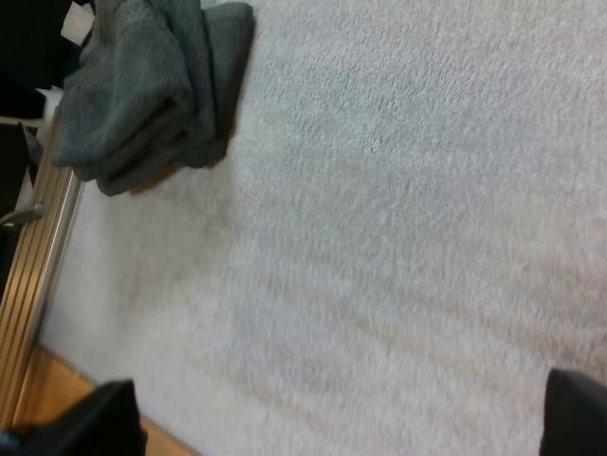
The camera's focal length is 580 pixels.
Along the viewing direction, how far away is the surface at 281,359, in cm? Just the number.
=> 42.5
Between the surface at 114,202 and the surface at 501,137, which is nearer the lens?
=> surface at 501,137
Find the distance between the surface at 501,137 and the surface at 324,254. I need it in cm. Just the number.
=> 14.4
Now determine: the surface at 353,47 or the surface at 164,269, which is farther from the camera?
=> surface at 164,269
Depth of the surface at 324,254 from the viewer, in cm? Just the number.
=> 41.8
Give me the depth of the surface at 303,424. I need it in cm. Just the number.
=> 40.5
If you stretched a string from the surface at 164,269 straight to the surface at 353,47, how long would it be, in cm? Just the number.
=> 25.2
